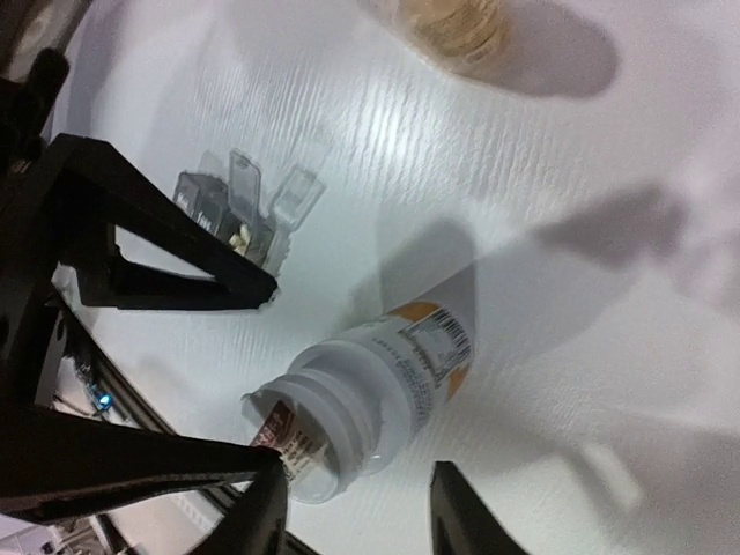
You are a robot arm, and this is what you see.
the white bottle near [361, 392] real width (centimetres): 4.4
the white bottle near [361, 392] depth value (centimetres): 11.5
